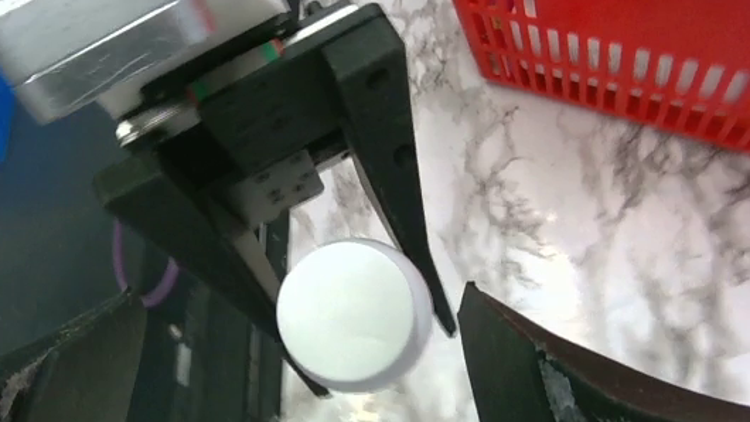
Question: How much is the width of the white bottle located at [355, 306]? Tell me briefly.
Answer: The white bottle located at [355, 306]: about 42 mm.

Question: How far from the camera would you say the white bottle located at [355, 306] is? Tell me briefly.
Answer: 153 mm, roughly.

